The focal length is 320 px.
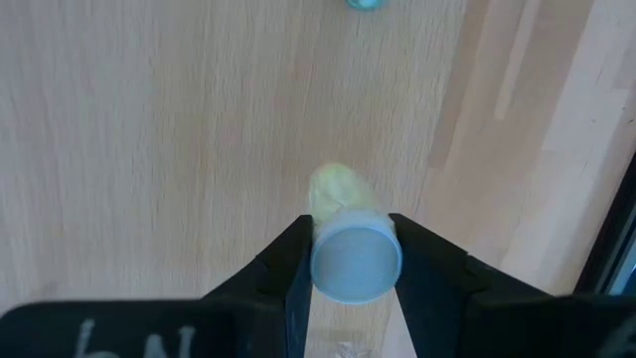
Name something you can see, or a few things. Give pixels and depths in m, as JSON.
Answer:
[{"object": "yellow bottle", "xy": [342, 194], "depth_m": 0.144}]

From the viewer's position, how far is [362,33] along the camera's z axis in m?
0.134

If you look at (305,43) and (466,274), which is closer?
(466,274)

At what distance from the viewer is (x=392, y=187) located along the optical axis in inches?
6.14

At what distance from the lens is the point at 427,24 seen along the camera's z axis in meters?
0.135

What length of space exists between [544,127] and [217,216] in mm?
313

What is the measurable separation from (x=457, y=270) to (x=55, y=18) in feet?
0.536

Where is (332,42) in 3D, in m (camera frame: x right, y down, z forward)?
(0.006, -0.056, 0.134)

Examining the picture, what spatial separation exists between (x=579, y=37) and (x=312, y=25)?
0.287 metres

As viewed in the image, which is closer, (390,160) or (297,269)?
(297,269)

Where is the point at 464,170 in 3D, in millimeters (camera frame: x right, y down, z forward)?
(143, -7, 313)

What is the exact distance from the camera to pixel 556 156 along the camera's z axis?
1.038 feet

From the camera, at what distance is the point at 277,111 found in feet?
0.462

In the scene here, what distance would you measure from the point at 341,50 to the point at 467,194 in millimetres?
243

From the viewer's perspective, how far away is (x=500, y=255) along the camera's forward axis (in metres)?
0.346

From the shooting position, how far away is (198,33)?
0.423 ft

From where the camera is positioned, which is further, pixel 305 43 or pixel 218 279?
pixel 218 279

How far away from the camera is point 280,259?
74 millimetres
